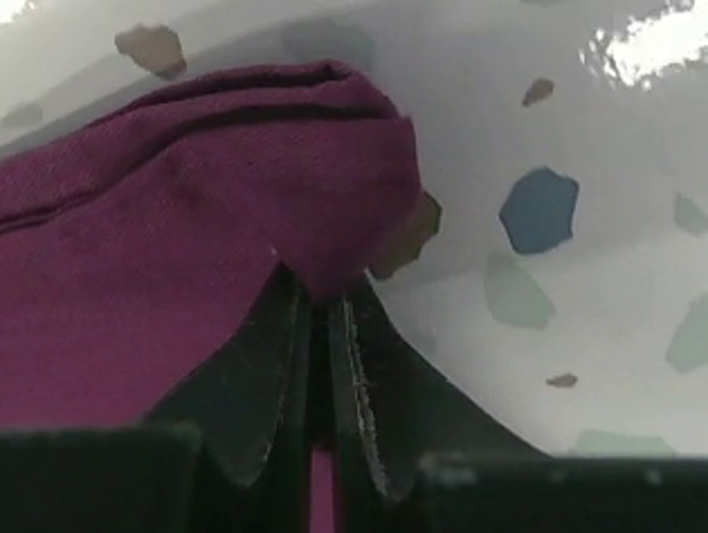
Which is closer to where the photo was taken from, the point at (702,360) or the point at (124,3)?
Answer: point at (124,3)
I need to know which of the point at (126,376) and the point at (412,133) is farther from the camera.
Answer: point at (126,376)
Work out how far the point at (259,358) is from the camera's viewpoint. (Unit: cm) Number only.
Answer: 10.0
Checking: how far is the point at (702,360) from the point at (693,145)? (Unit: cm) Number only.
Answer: 4.1
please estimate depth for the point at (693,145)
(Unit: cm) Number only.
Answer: 13.2
